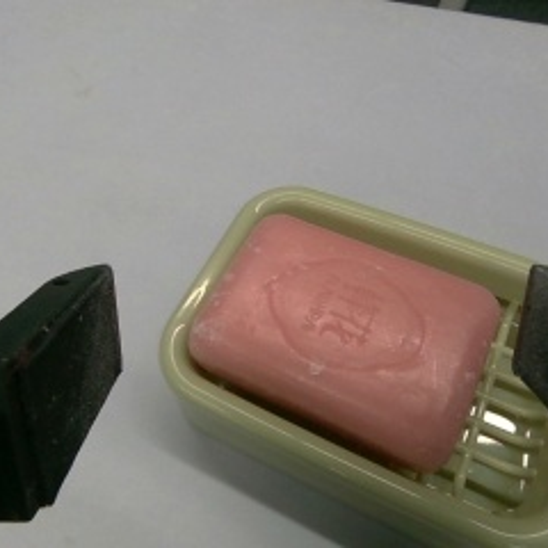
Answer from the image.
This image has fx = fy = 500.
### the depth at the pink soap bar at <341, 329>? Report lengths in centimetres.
~13.5cm

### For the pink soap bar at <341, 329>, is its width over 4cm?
yes

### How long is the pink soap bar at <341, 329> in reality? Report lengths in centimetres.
~7.5cm

